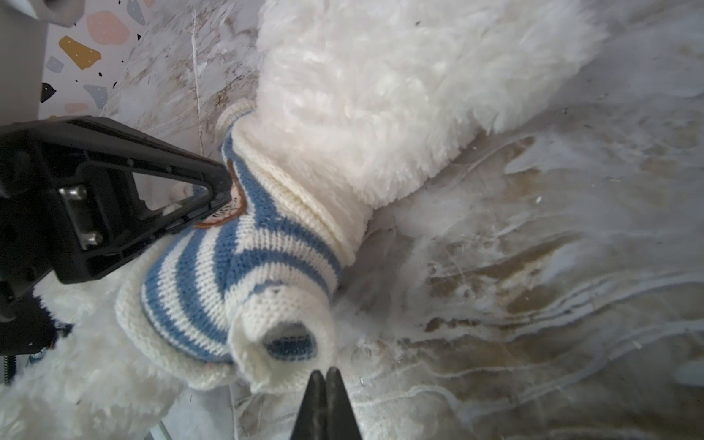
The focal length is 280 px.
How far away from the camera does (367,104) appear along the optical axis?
0.112 meters

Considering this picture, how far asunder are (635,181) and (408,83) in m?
0.106

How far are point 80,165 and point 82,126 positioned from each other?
32mm

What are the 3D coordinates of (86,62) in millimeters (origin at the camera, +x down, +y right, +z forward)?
(-263, -472, 464)

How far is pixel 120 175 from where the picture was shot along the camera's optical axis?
0.135m

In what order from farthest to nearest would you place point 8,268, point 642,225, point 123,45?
point 123,45
point 642,225
point 8,268

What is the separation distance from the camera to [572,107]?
15.1cm

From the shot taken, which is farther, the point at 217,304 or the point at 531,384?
the point at 531,384

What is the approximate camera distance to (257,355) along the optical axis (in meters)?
0.089

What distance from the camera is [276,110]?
124 mm

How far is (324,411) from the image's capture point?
0.242 ft

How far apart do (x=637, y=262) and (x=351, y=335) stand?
12.7cm

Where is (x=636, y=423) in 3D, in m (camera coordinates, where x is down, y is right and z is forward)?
(0.067, 0.100, 0.111)

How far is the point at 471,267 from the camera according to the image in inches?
5.80

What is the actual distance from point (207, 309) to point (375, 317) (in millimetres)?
92

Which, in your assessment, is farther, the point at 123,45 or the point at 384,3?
the point at 123,45

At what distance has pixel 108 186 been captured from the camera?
124mm

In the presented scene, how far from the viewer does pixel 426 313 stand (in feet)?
0.489

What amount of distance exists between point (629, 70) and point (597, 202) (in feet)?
0.204

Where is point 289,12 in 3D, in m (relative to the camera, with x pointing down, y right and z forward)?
(-0.079, -0.026, 0.114)

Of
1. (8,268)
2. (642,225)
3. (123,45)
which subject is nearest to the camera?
(8,268)
